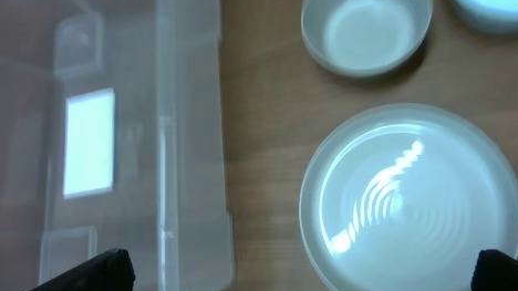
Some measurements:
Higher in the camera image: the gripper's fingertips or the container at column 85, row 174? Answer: The container at column 85, row 174.
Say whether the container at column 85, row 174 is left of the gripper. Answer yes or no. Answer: Yes.
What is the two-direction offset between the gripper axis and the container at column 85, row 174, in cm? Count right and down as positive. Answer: -25.9, 14.7
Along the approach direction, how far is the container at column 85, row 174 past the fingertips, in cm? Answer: 30.2
